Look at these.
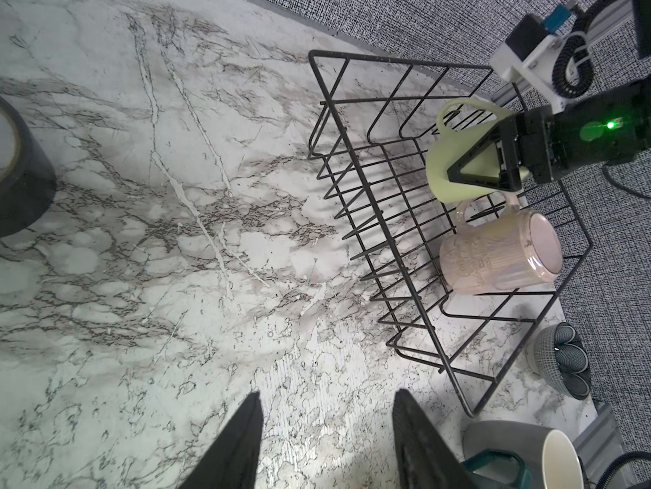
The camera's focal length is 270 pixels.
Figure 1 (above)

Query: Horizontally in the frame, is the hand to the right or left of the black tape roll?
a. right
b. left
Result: a.
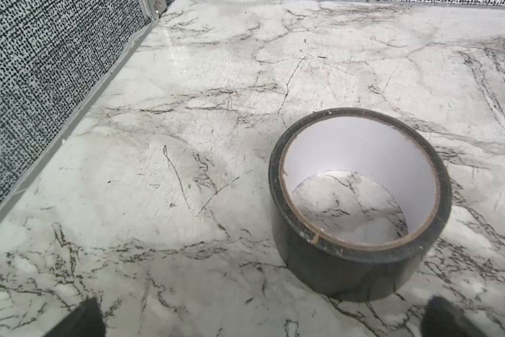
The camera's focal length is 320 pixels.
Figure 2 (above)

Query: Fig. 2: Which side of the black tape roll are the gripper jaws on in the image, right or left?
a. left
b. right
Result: a.
